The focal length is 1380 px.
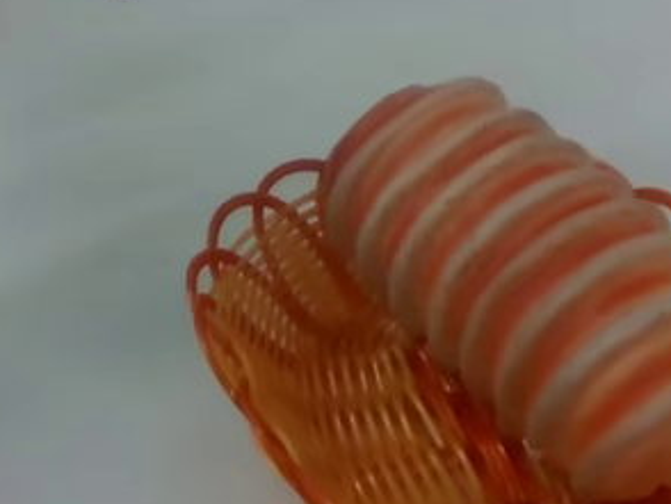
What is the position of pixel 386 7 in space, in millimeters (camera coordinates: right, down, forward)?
(22, -106, 608)

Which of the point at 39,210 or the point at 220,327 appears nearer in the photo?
the point at 220,327

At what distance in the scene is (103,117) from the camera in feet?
1.833

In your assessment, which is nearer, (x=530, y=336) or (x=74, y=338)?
(x=530, y=336)

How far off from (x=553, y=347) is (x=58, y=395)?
6.33 inches

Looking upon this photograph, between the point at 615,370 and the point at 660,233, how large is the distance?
4.1 centimetres

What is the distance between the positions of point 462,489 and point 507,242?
0.199 ft

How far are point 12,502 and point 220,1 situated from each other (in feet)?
1.078

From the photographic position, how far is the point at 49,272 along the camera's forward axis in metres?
0.466

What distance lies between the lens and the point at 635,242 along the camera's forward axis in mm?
325

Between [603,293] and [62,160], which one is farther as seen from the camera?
[62,160]

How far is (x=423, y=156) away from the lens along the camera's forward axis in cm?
36.5

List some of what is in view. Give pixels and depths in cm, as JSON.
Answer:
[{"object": "long bread", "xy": [537, 288], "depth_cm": 32.7}, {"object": "basket", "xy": [377, 439], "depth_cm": 35.4}]

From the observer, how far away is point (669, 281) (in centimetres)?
31.9

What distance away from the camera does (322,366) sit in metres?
0.380

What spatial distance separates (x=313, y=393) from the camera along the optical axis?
371 millimetres

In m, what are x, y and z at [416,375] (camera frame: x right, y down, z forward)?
(0.022, 0.033, 0.373)

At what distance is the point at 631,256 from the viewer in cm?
32.2
